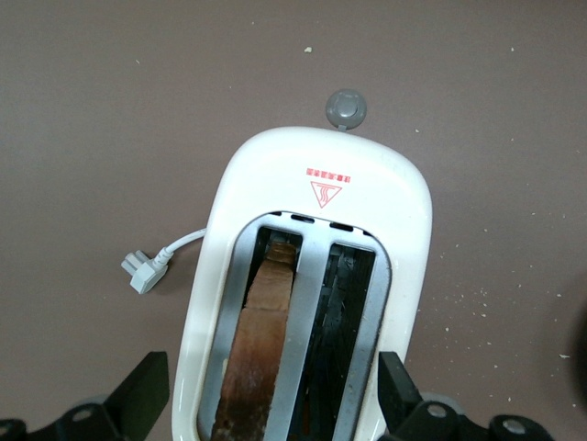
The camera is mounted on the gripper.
After mirroring the image top-to-bottom, which would appear higher, the loose plug seen at (x=141, y=270) or the toaster seen at (x=395, y=198)?
The loose plug.
From the point of view of a person staring straight into this camera, is the loose plug seen at (x=141, y=270) toward their right or left?
Right.
Suppose the toaster seen at (x=395, y=198) is rotated so it points at the loose plug seen at (x=141, y=270). Does it then point left or right in the camera's view?
Left.
